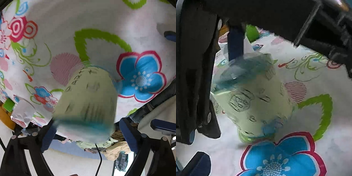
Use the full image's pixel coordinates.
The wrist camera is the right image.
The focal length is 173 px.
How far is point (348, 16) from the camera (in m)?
0.062
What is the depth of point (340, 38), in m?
0.070
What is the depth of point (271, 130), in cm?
16.5
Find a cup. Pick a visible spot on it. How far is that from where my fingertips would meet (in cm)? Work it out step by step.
Where the fingertips would meet: pixel (283, 152), depth ≈ 12.9 cm
Cup: pixel (255, 104), depth ≈ 14.6 cm
Forward = object depth − fingertip depth = 14.6 − 12.9 = 1.7 cm
Right of the fingertips ≈ -2.4 cm
Down from the fingertips ≈ -3.7 cm
Total distance = √(forward² + right² + down²) = √(1.7² + (-2.4)² + (-3.7)²) = 4.7 cm
